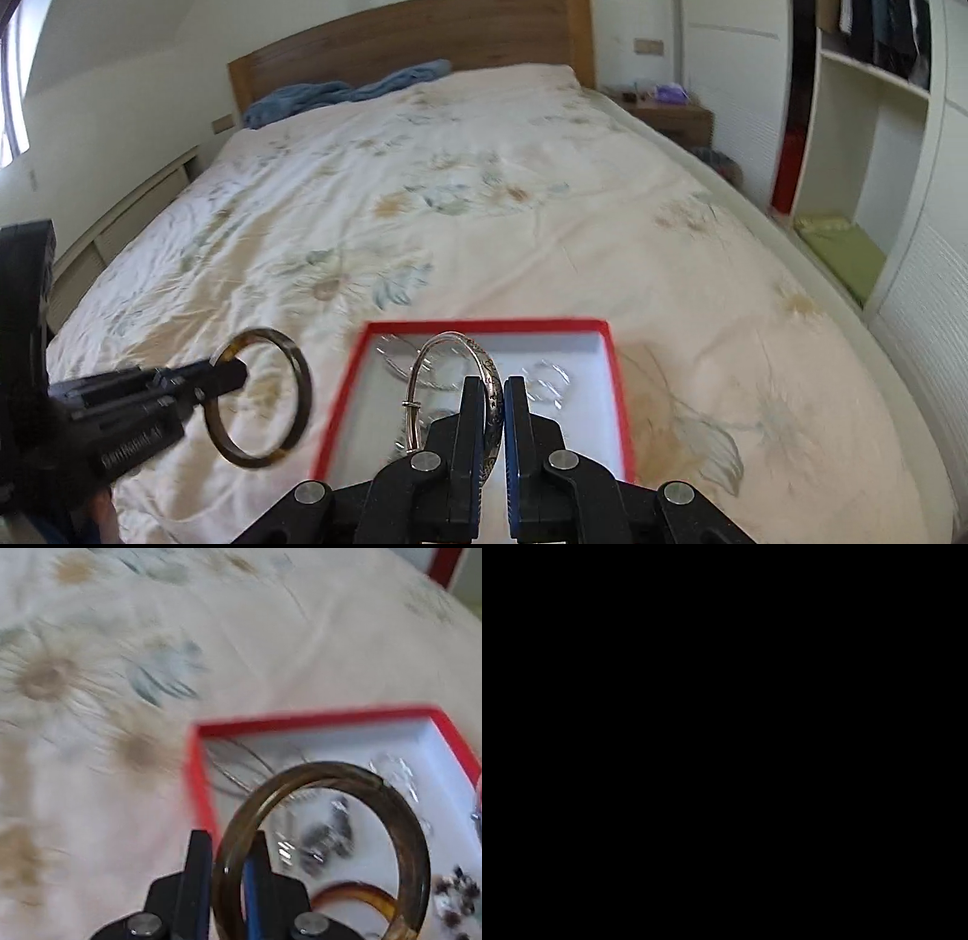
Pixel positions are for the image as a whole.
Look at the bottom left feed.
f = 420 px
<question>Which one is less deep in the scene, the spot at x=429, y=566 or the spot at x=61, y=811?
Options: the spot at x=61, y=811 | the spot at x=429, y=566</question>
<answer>the spot at x=61, y=811</answer>
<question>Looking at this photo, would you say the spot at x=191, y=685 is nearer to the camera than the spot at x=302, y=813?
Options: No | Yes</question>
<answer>No</answer>
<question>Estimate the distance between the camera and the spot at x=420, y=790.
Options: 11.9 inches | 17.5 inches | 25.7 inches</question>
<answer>11.9 inches</answer>
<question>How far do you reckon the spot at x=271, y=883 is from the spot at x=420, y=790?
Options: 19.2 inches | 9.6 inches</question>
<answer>9.6 inches</answer>
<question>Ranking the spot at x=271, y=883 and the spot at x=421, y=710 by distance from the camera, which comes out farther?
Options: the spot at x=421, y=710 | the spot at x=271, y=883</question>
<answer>the spot at x=421, y=710</answer>
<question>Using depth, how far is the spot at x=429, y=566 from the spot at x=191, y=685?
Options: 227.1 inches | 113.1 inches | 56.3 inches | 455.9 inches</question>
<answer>56.3 inches</answer>
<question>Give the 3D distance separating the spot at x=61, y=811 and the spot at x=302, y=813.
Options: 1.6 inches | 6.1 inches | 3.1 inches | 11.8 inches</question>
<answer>6.1 inches</answer>
